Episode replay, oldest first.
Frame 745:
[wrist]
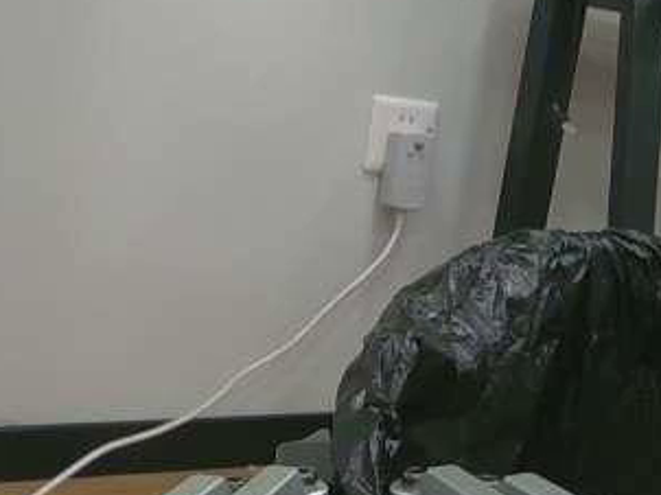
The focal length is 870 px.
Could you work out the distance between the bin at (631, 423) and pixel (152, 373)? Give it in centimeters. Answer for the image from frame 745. Roughly 69.4 cm.
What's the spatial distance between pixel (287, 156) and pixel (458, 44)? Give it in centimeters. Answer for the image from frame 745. Roughly 23.7 cm.
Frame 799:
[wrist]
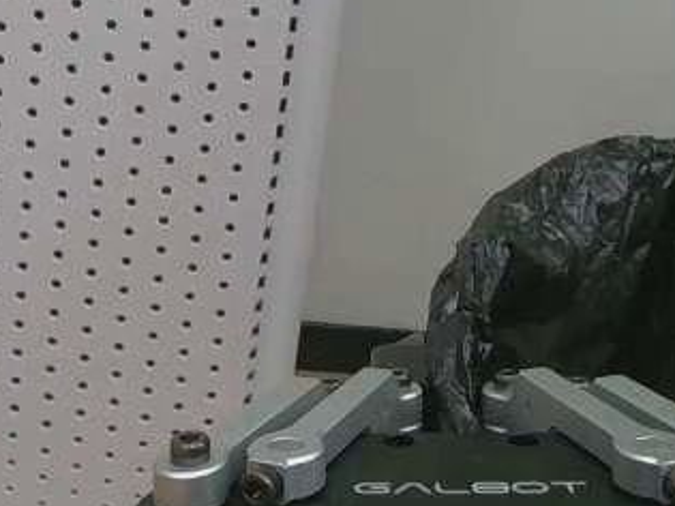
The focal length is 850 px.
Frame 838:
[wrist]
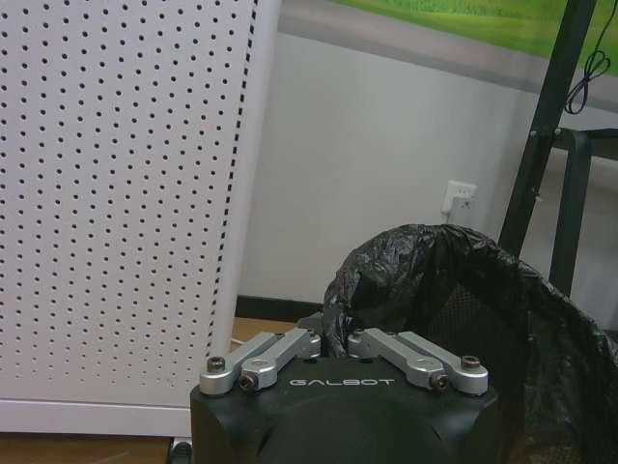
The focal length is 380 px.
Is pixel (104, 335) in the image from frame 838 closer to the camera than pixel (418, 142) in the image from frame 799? Yes.
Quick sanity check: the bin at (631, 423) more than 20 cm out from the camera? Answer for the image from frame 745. Yes.
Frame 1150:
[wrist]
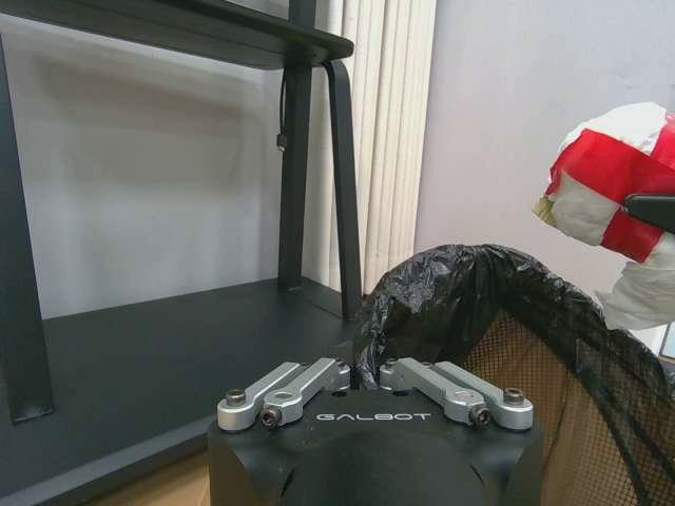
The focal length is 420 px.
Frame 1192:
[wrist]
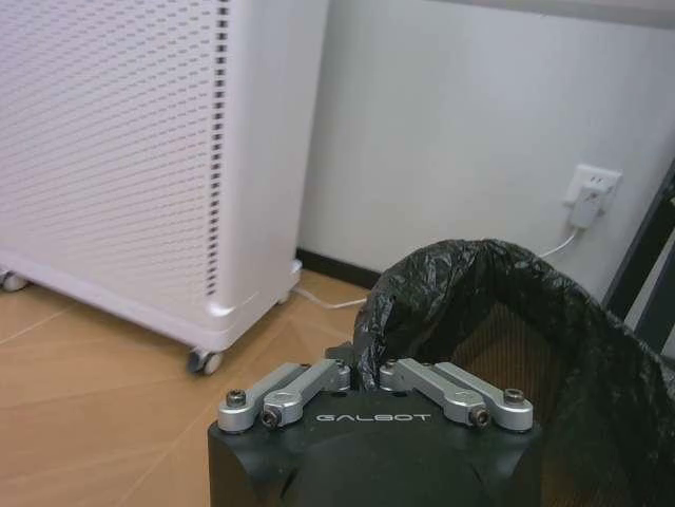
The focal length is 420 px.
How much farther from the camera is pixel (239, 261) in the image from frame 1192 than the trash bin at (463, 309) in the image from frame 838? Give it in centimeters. 37.7 cm.
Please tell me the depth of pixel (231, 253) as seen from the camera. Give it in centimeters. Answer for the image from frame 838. Roughly 45.1 cm.
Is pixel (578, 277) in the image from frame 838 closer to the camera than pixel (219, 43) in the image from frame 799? No.
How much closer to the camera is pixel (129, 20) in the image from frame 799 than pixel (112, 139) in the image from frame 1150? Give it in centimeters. 35.0 cm.
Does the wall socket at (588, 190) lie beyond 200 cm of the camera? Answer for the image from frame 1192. No.
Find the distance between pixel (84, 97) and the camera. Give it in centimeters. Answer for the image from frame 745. Roughly 82.2 cm.
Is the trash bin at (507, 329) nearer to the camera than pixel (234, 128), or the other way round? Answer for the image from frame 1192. The trash bin at (507, 329).
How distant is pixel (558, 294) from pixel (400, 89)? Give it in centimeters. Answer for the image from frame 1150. Roughly 89.2 cm.
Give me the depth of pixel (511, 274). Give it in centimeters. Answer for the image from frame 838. Roughly 28.6 cm.
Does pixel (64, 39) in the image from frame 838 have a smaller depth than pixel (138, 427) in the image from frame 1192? Yes.
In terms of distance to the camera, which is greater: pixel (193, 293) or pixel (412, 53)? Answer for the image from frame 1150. Pixel (412, 53).
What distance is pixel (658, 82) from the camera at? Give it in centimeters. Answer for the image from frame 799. Roughly 93.3 cm.
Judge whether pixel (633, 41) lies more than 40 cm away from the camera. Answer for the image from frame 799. Yes.
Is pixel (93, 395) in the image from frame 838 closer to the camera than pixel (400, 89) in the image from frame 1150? Yes.
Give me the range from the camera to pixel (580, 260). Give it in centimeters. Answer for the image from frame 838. Roughly 111.1 cm.
